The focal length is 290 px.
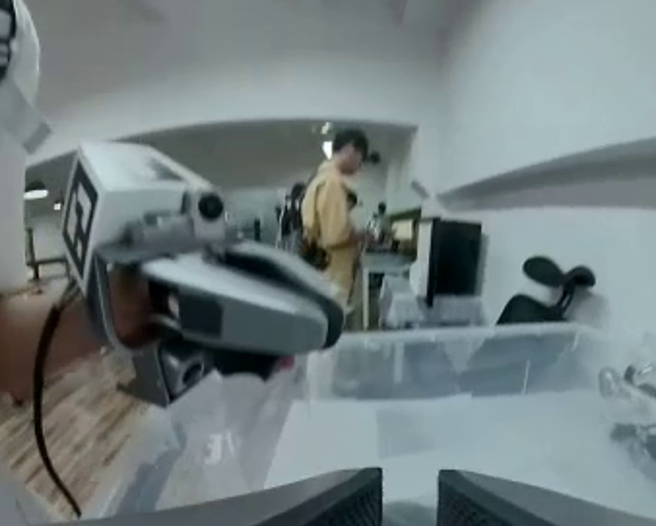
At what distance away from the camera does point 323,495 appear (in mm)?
72

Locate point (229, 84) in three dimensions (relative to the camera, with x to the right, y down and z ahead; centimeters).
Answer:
(-95.7, -165.7, 269.6)

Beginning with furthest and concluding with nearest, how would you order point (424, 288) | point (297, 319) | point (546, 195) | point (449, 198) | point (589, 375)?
point (449, 198) > point (424, 288) > point (546, 195) > point (589, 375) > point (297, 319)

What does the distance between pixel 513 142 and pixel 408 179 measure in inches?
74.19

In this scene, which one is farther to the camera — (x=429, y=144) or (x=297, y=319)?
(x=429, y=144)

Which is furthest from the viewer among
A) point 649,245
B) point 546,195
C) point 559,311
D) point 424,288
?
point 424,288

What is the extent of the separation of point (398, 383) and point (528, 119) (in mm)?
1272

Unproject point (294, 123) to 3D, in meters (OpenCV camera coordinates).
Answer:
(-0.357, -1.333, 2.867)

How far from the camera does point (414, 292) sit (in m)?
1.697

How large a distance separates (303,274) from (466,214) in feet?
7.282

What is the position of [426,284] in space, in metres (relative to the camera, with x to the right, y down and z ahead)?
(0.495, 0.099, 1.445)

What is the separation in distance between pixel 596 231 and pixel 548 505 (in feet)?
3.724

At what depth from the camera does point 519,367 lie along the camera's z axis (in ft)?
1.261

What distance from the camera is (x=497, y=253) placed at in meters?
1.551

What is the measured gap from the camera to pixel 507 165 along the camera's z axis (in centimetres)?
122.4

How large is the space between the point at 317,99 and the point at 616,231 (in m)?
2.607

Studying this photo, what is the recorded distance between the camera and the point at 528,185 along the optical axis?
4.109 feet

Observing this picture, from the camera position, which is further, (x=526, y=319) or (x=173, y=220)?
(x=526, y=319)

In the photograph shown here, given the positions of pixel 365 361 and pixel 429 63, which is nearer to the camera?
pixel 365 361

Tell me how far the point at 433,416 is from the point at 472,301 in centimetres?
155.2

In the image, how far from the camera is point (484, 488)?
2.60 inches

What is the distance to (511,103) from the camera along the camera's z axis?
1.198 metres

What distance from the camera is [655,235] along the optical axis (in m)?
0.514
